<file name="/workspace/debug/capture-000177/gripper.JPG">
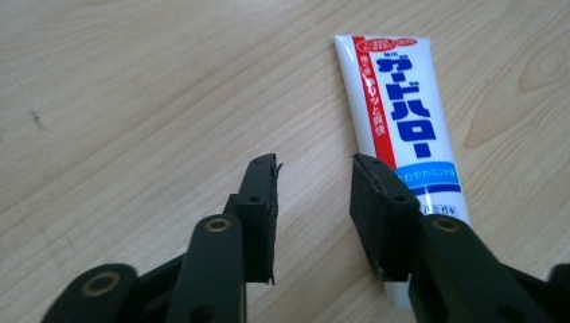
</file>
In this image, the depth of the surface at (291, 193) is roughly 155 mm.
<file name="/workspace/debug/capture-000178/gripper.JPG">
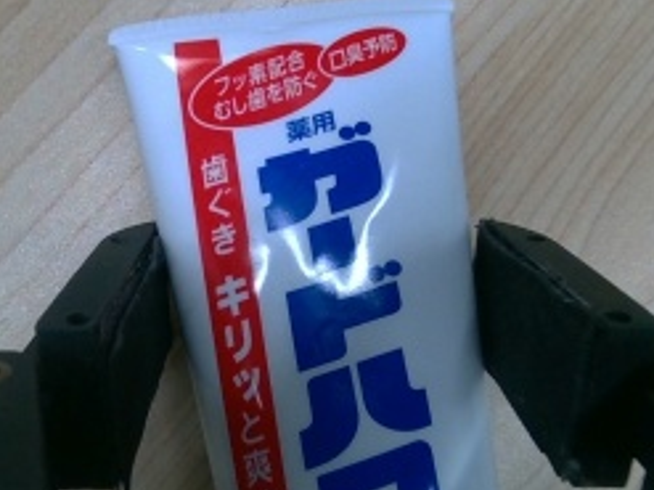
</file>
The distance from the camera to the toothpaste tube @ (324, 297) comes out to 88 mm.
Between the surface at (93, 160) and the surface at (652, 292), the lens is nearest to the surface at (93, 160).
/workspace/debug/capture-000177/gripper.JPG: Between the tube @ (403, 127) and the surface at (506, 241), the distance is 81 mm.
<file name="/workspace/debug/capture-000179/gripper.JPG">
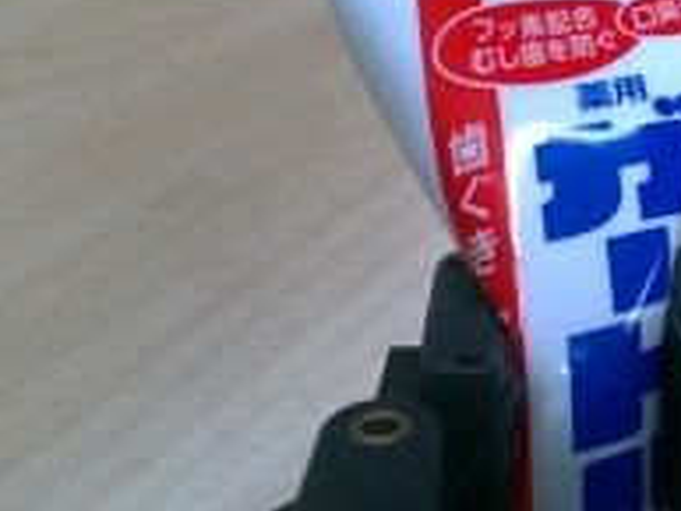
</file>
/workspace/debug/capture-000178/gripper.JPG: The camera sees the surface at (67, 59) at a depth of 101 mm.
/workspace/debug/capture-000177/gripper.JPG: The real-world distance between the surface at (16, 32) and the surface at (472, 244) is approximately 273 mm.
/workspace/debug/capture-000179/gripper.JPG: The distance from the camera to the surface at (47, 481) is 211 mm.
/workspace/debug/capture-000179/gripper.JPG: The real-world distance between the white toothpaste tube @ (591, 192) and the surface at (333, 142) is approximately 156 mm.
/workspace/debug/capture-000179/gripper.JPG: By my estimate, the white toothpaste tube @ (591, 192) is 82 mm from the camera.
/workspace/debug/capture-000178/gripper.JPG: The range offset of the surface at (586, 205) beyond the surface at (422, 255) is 25 mm.
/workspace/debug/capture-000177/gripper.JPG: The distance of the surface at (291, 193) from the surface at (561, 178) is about 148 mm.
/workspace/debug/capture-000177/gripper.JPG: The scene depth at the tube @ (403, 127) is 136 mm.
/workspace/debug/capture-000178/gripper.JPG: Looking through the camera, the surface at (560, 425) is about 78 mm away.
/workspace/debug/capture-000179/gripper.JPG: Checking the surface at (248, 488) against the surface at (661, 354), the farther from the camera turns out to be the surface at (248, 488).
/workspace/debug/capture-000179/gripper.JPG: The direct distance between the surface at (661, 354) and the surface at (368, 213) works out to 145 mm.
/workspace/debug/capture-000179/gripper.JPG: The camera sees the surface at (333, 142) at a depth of 233 mm.
